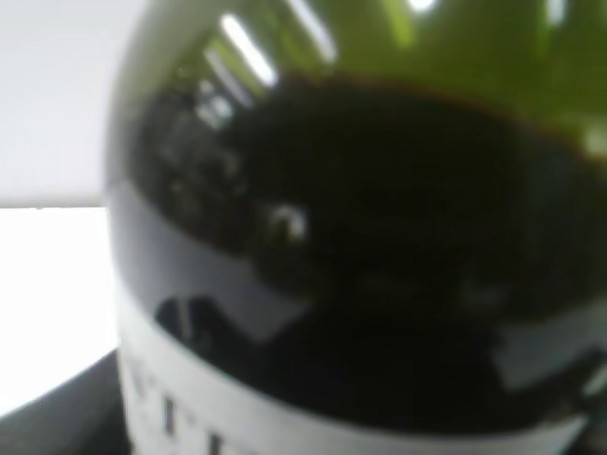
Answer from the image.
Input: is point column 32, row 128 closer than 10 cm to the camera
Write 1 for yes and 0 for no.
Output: 0
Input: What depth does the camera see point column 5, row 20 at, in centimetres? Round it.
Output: approx. 23 cm
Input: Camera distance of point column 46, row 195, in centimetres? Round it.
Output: approx. 28 cm
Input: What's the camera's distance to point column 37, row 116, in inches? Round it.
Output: approx. 10 in
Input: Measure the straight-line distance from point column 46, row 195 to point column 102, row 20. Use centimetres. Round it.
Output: approx. 11 cm
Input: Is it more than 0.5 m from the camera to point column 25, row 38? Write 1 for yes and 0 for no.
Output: 0
